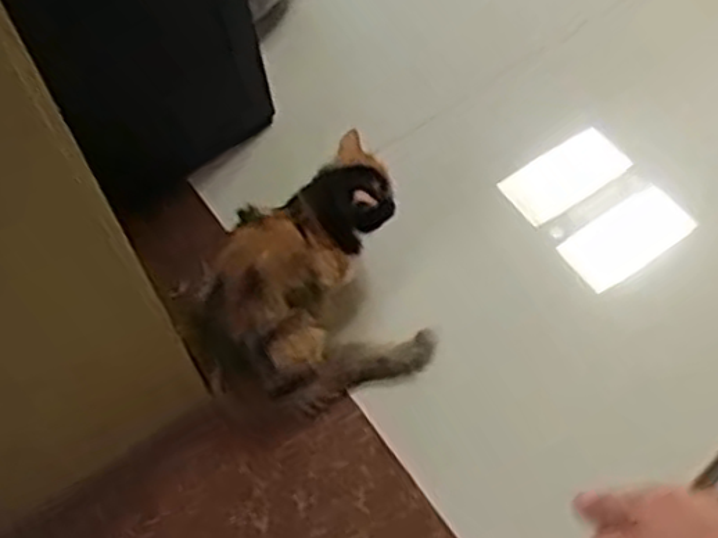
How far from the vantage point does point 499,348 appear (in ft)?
3.96

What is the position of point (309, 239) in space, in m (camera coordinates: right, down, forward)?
(-0.059, -0.036, 1.103)

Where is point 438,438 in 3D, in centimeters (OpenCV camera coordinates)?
(9.9, 21.1, 114.2)

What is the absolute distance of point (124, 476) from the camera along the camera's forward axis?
107.0 centimetres

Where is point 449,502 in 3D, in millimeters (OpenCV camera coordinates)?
(111, 286, 1125)

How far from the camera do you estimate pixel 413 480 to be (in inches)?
43.56

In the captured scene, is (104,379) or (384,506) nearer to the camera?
(104,379)

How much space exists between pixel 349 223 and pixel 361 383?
0.641 feet

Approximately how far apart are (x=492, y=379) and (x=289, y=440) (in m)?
0.28

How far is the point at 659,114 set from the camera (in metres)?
1.94

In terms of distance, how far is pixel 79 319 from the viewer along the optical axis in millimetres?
772

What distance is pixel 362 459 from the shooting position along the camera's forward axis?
1093mm

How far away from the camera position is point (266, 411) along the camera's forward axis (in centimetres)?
110.7

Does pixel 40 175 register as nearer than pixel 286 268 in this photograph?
Yes

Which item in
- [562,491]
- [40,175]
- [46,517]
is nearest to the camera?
[40,175]

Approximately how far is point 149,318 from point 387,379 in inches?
15.71

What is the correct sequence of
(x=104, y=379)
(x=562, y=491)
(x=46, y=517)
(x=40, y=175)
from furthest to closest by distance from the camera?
(x=562, y=491)
(x=46, y=517)
(x=104, y=379)
(x=40, y=175)

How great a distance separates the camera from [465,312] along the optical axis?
47.94 inches

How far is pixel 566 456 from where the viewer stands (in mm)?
1176

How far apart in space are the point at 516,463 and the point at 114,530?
49.3 cm

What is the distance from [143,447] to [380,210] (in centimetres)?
39.8

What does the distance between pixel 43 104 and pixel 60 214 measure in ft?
0.28

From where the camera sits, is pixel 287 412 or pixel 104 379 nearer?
pixel 104 379
